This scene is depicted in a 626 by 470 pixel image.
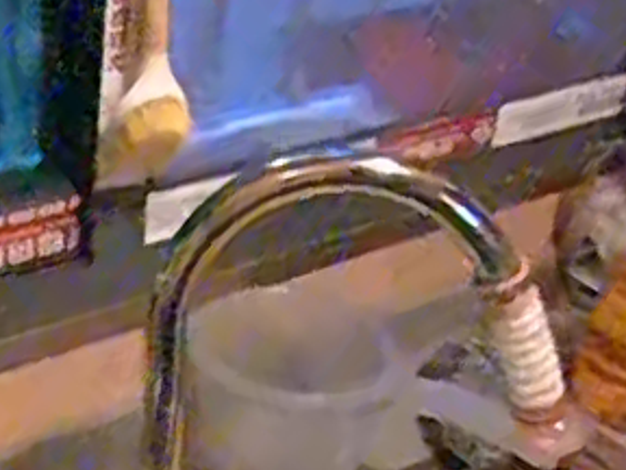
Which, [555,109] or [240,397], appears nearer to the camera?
[240,397]

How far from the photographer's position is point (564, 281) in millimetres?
942

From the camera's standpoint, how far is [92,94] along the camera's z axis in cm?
73.1

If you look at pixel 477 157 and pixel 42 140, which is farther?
pixel 477 157

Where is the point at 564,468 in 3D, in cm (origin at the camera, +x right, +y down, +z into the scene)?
(18.0, 16.8, 89.6)

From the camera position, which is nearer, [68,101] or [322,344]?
[68,101]

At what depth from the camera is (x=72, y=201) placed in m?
0.762

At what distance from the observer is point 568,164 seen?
1.015m

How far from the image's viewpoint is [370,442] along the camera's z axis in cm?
87.8

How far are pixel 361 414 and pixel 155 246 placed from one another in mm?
194

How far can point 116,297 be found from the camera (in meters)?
0.810

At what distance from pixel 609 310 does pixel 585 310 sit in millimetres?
28

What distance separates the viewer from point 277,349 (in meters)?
0.858

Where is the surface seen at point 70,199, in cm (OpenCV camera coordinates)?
(-15.4, -2.3, 76.1)

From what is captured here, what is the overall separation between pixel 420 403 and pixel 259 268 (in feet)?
0.486

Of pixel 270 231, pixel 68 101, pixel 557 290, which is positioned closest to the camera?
pixel 68 101

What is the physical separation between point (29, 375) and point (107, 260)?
0.329 feet

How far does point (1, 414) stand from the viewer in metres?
0.813

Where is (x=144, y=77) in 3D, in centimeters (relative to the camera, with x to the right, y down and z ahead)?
(-10.1, -9.4, 71.4)

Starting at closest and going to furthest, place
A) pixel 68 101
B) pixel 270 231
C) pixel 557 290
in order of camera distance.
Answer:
pixel 68 101 → pixel 270 231 → pixel 557 290

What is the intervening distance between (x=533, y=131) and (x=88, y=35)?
41.1cm

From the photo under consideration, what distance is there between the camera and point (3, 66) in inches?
28.66
